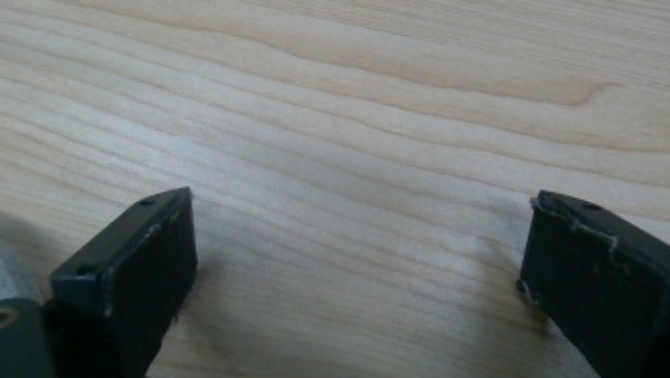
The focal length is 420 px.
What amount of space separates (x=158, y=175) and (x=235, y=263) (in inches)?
1.36

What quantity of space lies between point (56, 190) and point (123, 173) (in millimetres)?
18

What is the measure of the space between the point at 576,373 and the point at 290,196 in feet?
0.258

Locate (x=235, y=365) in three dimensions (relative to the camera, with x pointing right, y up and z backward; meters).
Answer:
(-0.022, -0.039, -0.091)

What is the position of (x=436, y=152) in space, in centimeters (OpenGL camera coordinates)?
(2.9, 1.0, -12.1)

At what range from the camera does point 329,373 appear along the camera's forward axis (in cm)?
9.1

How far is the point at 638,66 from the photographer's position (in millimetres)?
141

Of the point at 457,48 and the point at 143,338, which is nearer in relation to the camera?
the point at 143,338

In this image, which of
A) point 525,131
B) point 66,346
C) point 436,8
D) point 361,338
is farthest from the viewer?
point 436,8

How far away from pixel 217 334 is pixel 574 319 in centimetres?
7.3

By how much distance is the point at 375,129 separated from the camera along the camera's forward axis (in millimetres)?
124

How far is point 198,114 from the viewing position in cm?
12.4

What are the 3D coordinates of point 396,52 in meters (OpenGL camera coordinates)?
(0.020, 0.045, -0.140)

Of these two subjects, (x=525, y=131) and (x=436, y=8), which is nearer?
(x=525, y=131)

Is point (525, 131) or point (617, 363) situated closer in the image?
point (617, 363)

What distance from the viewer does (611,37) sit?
0.483 feet

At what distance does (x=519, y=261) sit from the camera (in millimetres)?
106

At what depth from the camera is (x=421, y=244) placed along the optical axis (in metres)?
0.107

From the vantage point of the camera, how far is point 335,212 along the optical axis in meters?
0.110

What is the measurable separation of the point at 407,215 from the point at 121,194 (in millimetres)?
77

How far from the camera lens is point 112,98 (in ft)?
0.413

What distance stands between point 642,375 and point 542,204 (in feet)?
0.110

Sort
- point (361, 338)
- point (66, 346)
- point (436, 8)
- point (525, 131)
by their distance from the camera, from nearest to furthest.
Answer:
point (66, 346) → point (361, 338) → point (525, 131) → point (436, 8)
